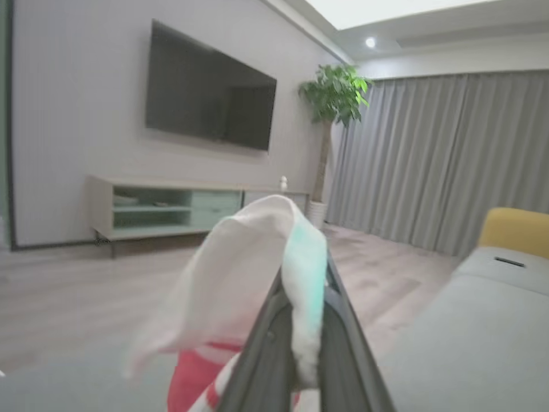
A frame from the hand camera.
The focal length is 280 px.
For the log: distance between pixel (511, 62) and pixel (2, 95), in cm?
419.6
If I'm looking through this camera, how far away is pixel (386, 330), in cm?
132.4
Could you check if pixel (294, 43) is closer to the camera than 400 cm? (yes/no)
Yes.
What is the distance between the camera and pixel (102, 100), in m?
1.992
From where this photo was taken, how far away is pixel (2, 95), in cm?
164.7
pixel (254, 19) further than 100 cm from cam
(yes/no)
Yes.
